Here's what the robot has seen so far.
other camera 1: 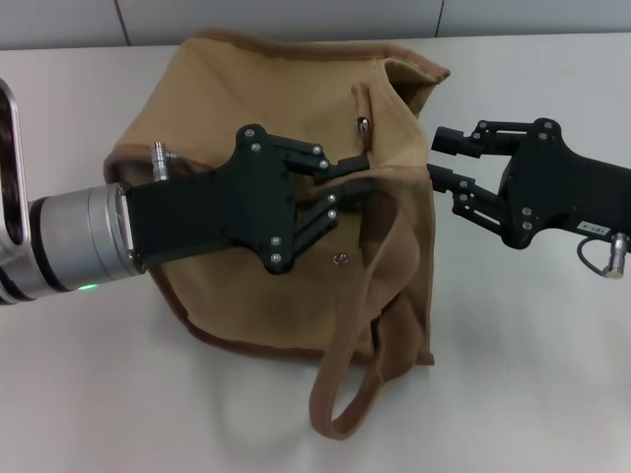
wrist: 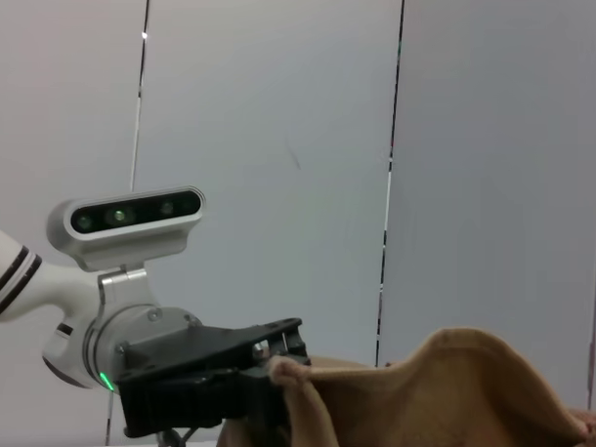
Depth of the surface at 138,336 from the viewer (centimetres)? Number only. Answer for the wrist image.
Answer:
31.8
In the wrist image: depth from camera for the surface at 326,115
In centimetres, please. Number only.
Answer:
92.2
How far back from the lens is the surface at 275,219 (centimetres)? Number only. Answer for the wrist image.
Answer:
89.2
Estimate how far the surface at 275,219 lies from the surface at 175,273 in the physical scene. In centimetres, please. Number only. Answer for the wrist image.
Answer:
16.7
